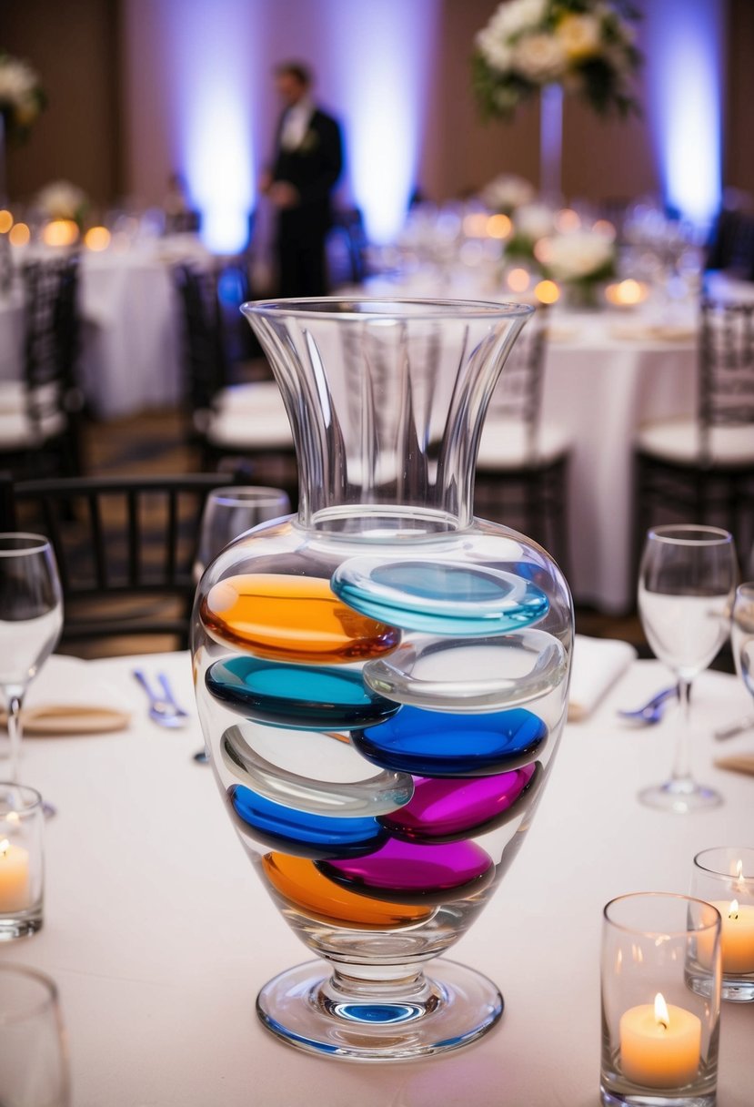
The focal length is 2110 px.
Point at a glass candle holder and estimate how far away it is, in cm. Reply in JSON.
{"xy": [734, 911], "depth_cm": 109.6}
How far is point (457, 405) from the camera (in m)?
1.065
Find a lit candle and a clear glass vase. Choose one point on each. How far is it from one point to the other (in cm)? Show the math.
Lit candle: at (660, 1045), depth ~ 97.7 cm
Clear glass vase: at (380, 675), depth ~ 98.7 cm
Difference across the image ~ 21.4 cm
Depth difference = 98.7 - 97.7 = 1.0 cm
Total distance = sqrt(difference across the image**2 + depth difference**2) = sqrt(21.4**2 + 1.0**2) = 21.4 cm
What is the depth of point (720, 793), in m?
1.339
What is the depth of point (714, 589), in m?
1.371
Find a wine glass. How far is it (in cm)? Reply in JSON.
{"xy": [686, 632], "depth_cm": 136.3}
